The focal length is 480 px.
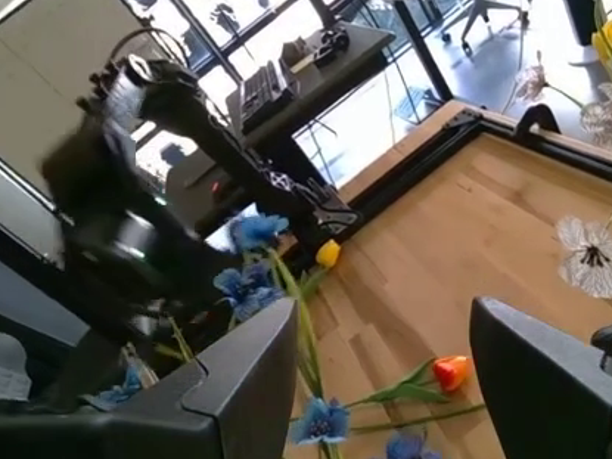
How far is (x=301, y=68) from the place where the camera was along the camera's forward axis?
51.70 inches

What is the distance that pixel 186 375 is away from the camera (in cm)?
7.0

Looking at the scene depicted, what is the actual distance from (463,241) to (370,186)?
11.40 inches

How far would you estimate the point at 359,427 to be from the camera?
22.32 inches

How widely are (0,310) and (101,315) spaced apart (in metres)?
2.558

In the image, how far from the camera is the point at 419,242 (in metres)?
0.740

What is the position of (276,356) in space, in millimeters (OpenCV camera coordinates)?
(-5, 22, 83)

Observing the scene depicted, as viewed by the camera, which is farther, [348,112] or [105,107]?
[348,112]

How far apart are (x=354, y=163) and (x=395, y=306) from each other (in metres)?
2.319

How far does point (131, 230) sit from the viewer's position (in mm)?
399

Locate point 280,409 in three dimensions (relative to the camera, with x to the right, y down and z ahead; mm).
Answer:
(-4, 33, 87)

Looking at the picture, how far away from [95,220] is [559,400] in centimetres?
38.2

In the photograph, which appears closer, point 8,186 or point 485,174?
point 485,174

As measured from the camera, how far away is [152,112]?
65.1 cm

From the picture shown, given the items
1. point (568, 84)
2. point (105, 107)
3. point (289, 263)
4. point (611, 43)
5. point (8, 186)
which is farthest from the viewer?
point (8, 186)

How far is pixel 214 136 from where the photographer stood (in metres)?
0.708

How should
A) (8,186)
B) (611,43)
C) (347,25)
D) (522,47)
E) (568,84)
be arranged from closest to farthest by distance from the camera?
(611,43) → (347,25) → (568,84) → (522,47) → (8,186)

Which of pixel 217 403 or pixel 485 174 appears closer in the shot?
pixel 217 403

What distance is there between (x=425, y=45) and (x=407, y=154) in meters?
2.061

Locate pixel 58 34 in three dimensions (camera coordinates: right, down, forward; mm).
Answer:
(-1465, -1157, 2971)

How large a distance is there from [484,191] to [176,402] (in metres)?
0.738

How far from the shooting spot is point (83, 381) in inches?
65.44

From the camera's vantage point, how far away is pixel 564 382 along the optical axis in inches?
2.58
